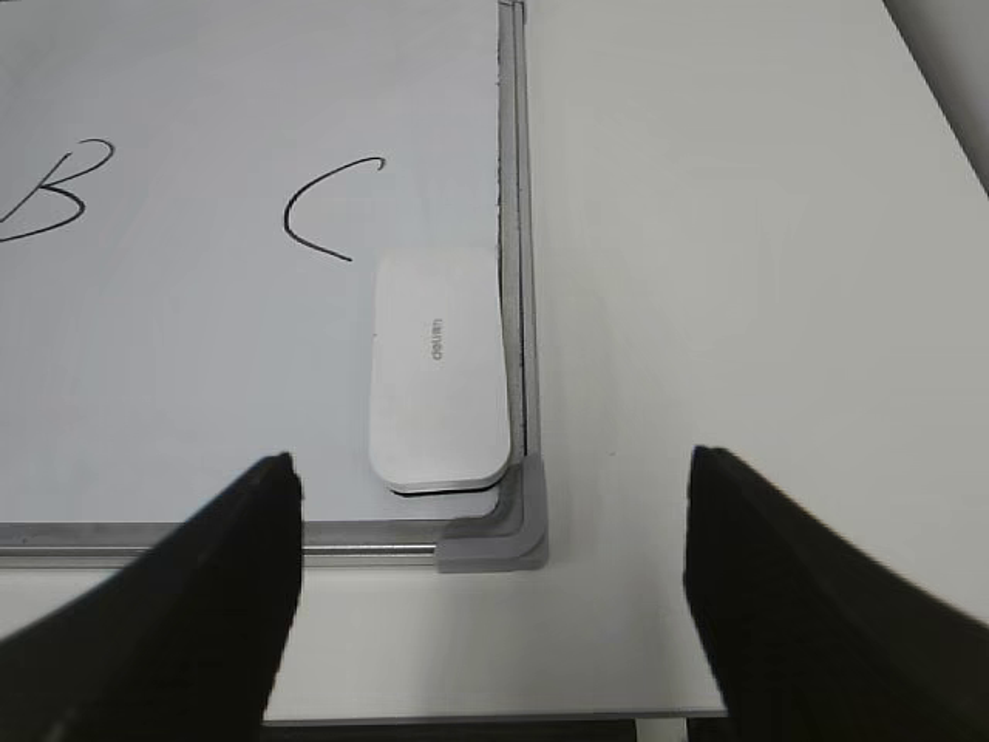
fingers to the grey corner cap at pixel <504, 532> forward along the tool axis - 16 cm
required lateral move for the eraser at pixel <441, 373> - Left
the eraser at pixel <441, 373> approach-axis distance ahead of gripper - 23 cm
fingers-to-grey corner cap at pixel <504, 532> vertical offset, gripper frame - 14 cm down
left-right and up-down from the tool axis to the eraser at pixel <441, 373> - 2 cm left; 9 cm down
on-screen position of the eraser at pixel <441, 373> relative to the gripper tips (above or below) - Above
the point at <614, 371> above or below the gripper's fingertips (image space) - Above
